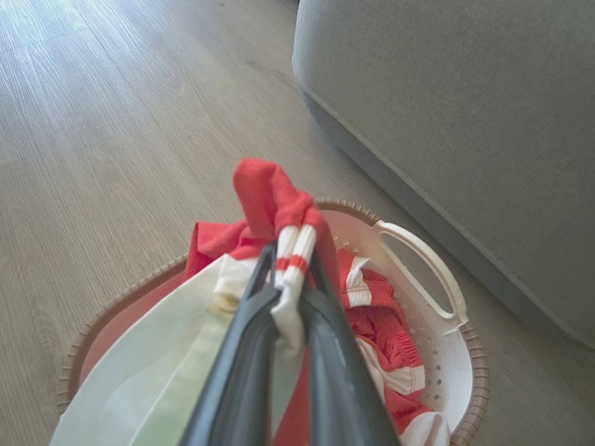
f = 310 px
- the depth at pixel [109, 127] in inches?
- 20.0in.
- Quick one: pixel [24, 373] or pixel [572, 33], which is farther out from the camera?
- Pixel [24, 373].
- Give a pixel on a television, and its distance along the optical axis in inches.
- I can't find the television in this picture.
- Locate a grey fabric seat with one point.
- [492, 124]
